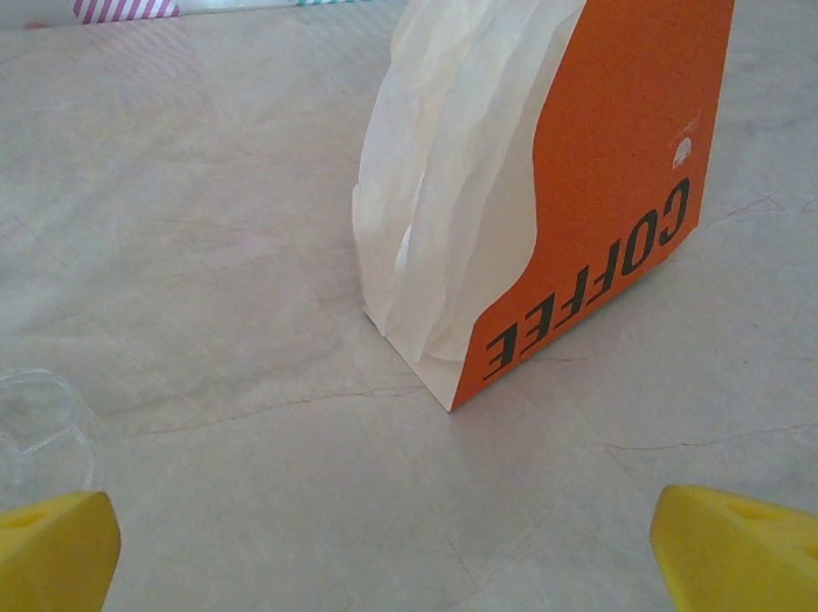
To bring the orange holder at pixel column 613, row 205 to the middle of the view, should the viewport pan left or right? Answer: Right.
Starting at the middle of the photo, does the path to the orange holder at pixel column 613, row 205 head towards or away from the left border? Answer: Away from.
